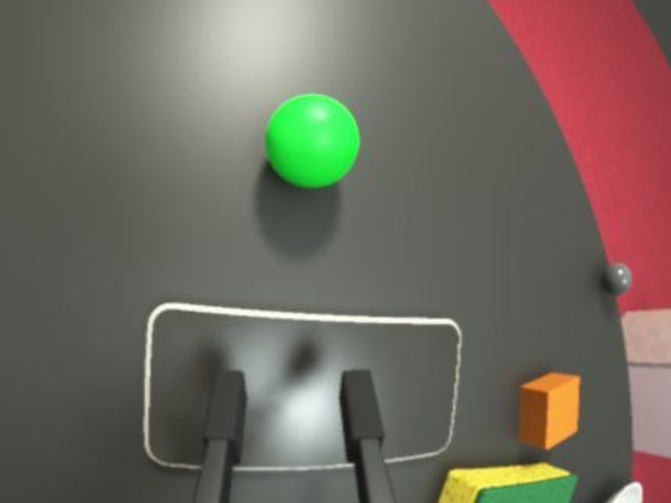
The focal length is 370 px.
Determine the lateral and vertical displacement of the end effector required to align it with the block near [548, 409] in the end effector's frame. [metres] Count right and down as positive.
+0.153, +0.062
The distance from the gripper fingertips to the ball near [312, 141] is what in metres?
0.096
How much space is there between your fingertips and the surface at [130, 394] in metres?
0.079
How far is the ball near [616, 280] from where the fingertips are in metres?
0.265
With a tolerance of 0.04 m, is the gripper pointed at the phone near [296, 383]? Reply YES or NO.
YES
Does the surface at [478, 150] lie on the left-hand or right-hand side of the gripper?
right
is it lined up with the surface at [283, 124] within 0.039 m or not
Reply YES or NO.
NO
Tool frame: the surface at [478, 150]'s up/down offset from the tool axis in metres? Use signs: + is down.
-0.062
